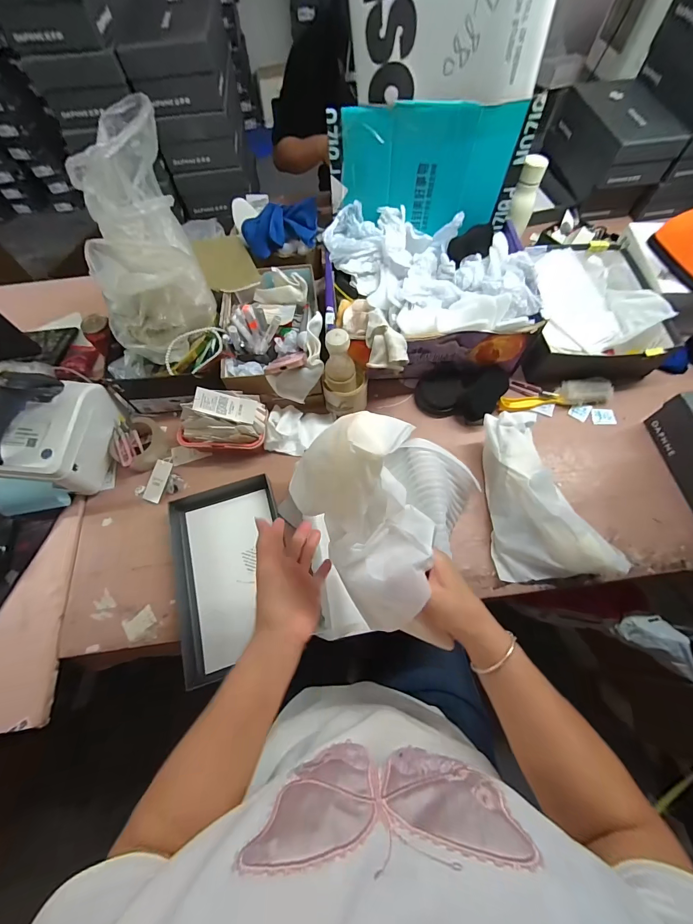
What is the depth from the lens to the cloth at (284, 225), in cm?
76.6
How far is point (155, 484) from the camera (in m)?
0.669
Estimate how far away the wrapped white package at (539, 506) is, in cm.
59.5
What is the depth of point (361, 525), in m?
0.304
